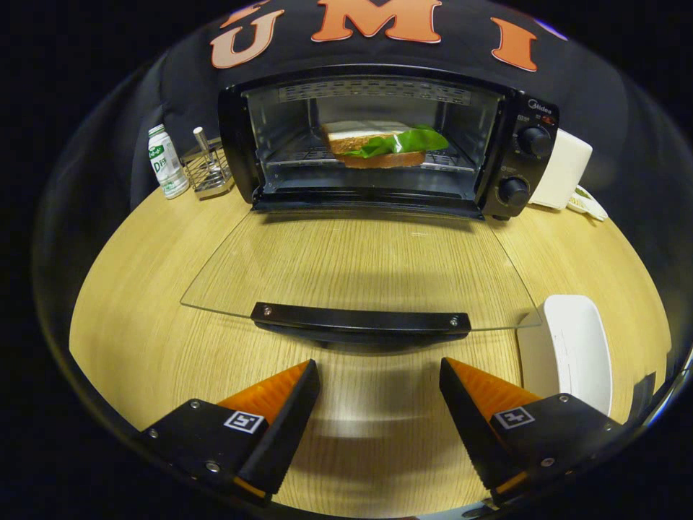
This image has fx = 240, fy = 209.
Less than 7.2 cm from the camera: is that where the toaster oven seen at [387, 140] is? No
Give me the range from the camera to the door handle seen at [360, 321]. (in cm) 12 cm
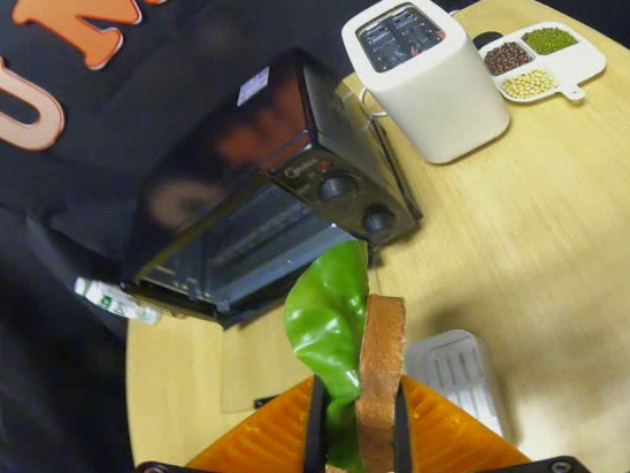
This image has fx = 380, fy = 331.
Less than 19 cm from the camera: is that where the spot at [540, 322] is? No
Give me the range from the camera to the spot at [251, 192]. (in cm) 32 cm
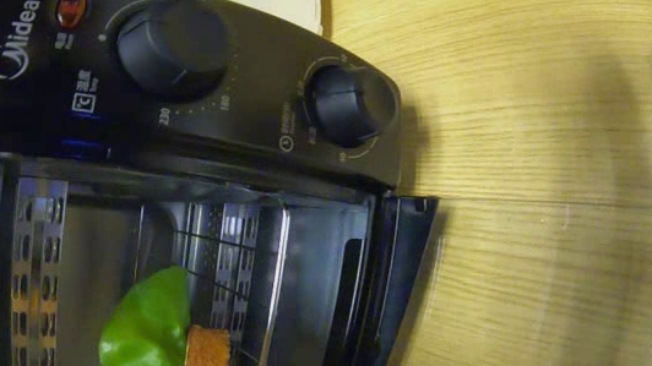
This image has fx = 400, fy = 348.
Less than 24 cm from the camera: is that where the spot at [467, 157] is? Yes
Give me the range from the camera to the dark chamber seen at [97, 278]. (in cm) 27 cm
